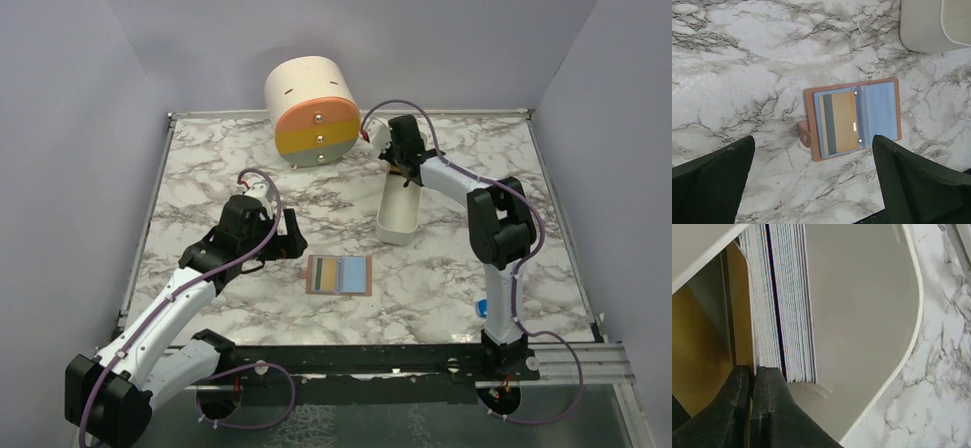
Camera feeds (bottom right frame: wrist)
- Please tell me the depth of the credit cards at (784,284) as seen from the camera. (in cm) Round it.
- Looks like 18 centimetres.
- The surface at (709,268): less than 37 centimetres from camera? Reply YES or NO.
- YES.
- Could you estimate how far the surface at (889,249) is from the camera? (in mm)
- Around 185 millimetres.
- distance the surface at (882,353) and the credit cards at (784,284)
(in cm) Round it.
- I'd say 5 centimetres.
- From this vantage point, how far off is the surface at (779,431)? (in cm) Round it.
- Close to 9 centimetres.
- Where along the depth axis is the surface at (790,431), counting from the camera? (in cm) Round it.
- It's 9 centimetres away.
